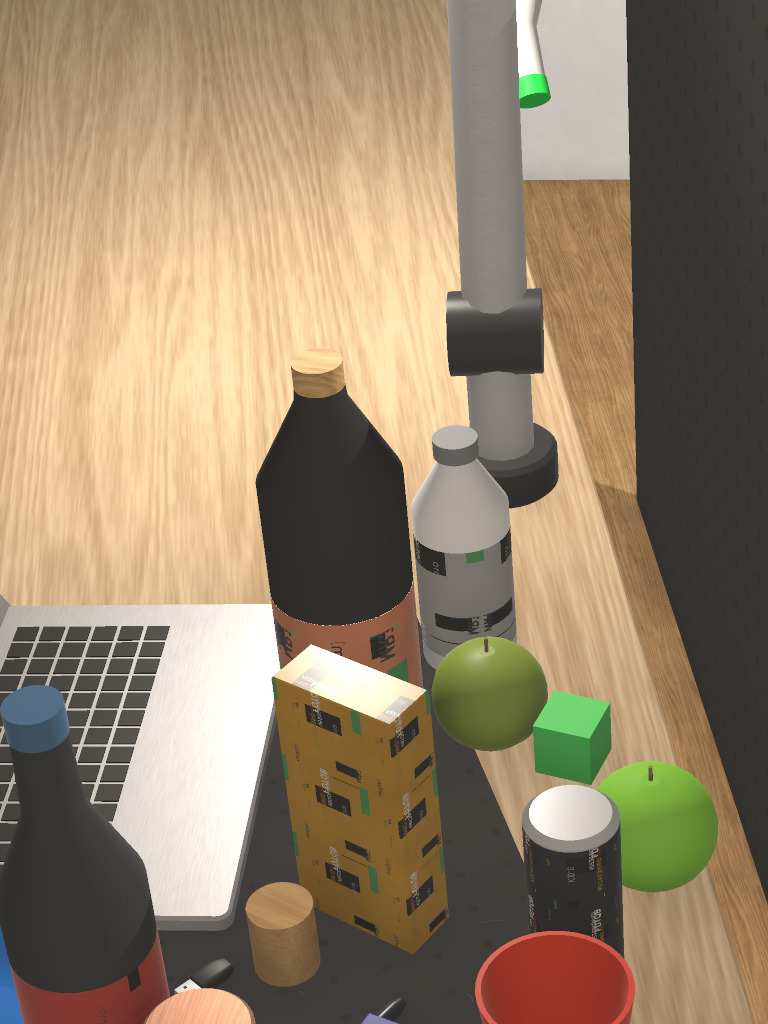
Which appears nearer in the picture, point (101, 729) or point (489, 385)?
point (101, 729)

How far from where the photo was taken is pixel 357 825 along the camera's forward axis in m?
1.279

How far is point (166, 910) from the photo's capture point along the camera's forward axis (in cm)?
134.1

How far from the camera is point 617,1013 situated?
3.854 feet

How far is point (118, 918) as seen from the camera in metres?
1.086

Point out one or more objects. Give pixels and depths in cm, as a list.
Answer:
- cylinder (283, 934): 127.4 cm
- block (572, 737): 141.1 cm

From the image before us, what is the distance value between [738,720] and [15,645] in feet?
4.267

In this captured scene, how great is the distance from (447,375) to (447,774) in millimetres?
518

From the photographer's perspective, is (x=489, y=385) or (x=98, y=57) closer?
(x=489, y=385)

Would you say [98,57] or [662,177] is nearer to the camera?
[98,57]

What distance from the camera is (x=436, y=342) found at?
6.313ft

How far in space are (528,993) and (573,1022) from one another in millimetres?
32

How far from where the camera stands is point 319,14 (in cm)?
259.4

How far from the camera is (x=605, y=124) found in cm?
420.9

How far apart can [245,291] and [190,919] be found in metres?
0.827

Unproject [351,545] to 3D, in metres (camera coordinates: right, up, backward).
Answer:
(-0.019, -0.019, -1.296)

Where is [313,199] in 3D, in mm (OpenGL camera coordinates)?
(-69, 306, -2181)

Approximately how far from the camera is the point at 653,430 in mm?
3095
